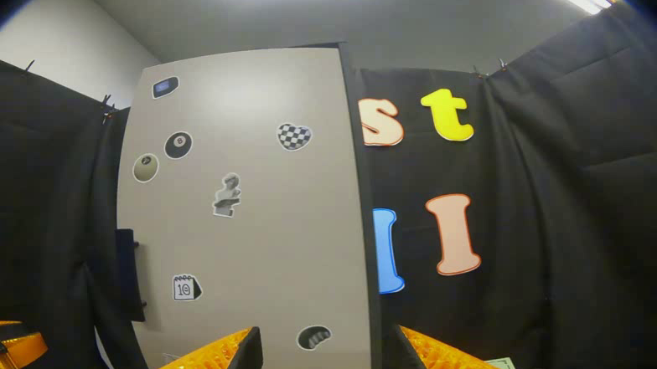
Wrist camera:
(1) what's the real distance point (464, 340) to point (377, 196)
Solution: approximately 26in
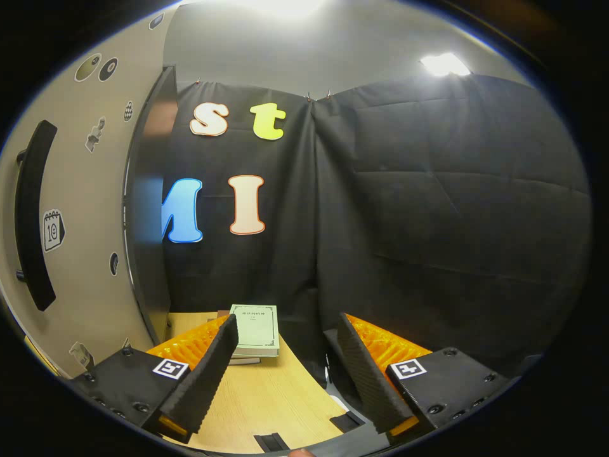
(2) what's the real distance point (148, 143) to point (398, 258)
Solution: approximately 32in
